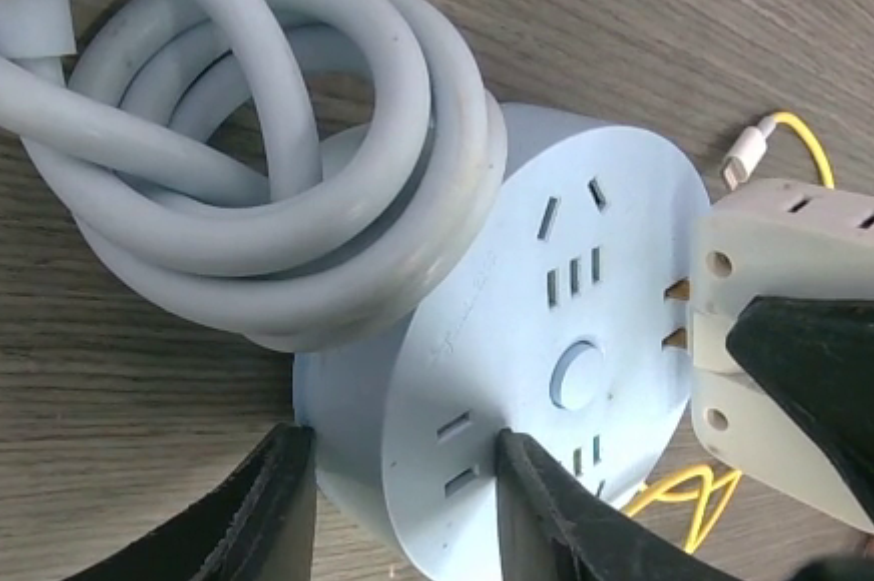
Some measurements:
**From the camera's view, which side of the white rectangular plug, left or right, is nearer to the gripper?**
left

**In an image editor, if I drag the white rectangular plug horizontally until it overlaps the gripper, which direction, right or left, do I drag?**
left

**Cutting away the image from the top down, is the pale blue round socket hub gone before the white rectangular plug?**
no

